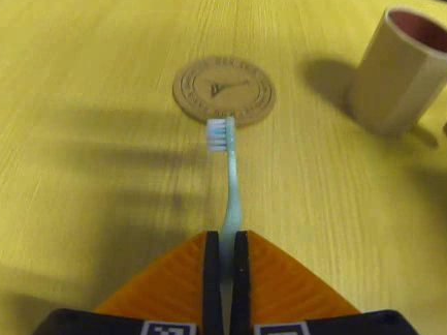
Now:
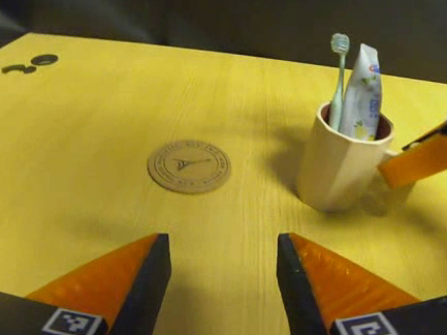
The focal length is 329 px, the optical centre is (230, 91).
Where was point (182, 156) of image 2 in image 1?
[214, 78]
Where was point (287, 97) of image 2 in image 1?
[320, 8]
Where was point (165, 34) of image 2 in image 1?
out of view
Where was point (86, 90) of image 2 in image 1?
[87, 4]
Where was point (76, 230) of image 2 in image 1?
[95, 181]
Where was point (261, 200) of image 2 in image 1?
[315, 127]
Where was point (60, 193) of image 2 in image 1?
[68, 133]
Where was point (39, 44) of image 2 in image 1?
out of view
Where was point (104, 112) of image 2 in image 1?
[112, 27]
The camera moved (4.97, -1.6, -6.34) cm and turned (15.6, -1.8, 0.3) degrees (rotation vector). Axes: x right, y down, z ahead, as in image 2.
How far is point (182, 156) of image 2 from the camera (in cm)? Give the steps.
In image 1: (214, 78)
Lens distortion: too large to triangulate
Depth by eye ≈ 36.0 cm
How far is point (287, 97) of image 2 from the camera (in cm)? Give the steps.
In image 1: (320, 8)
Lens distortion: too large to triangulate
Depth by eye ≈ 52.4 cm
